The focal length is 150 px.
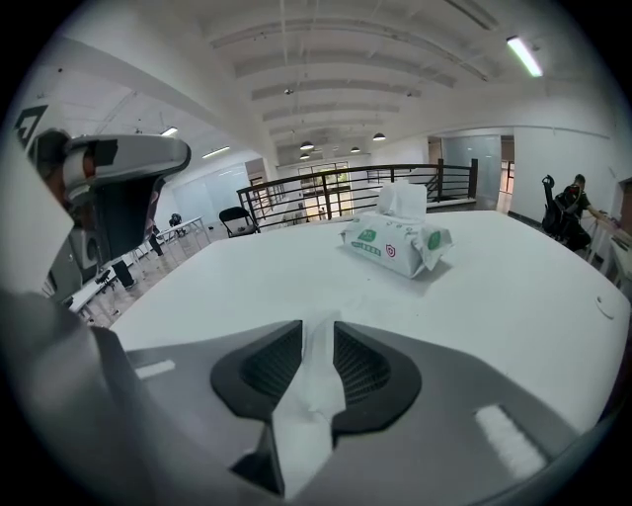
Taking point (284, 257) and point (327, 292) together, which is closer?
point (327, 292)

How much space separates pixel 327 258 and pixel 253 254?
0.690 ft

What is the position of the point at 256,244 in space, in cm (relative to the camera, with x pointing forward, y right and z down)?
(43.9, -19.5, -1.4)

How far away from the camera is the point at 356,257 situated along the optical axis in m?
0.285

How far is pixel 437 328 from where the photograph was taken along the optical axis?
123 mm

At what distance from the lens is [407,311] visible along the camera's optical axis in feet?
0.504

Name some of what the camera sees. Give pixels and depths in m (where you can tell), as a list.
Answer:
- white wet wipe (310, 400)
- wet wipe pack (397, 242): 0.196 m

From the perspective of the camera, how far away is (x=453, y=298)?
0.148m

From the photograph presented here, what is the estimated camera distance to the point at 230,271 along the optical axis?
1.047 feet

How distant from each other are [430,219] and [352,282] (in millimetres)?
369

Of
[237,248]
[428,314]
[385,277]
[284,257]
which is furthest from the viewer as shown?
[237,248]

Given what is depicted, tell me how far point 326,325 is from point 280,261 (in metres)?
0.196

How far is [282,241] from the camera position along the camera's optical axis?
421mm

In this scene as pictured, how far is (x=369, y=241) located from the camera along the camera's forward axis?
9.46 inches

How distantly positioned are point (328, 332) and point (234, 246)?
0.442 meters

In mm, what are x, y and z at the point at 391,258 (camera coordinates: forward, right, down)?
(212, 109, 14)

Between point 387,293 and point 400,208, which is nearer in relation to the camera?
point 387,293

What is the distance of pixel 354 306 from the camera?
0.590 ft
